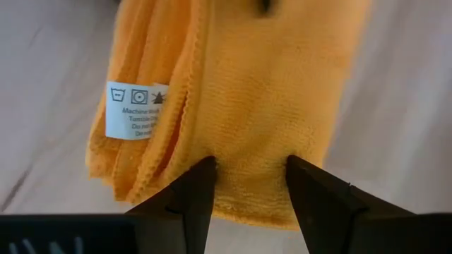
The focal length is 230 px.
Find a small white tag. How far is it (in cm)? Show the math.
Pixel: (134, 99)
Edge pixels: (134, 139), (137, 84)
Apparent size = √((137 − 134)² + (139 − 84)²) = 55 px
Actual size ≈ 2.4 cm
Depth = focal length × actual size ÷ apparent size = 230 × 2.4 ÷ 55 = 10.0 cm
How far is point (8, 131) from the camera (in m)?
0.111
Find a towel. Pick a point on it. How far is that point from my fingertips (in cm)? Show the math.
Where the fingertips would meet: pixel (249, 169), depth ≈ 11.0 cm
Towel: pixel (251, 65), depth ≈ 10.9 cm
Forward = object depth − fingertip depth = 10.9 − 11.0 = -0.1 cm
Right of the fingertips ≈ 0.1 cm
Down from the fingertips ≈ -4.9 cm
Distance = √(forward² + right² + down²) = √((-0.1)² + 0.1² + (-4.9)²) = 4.9 cm
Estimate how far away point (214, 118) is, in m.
0.109
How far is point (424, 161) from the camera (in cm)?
13.5
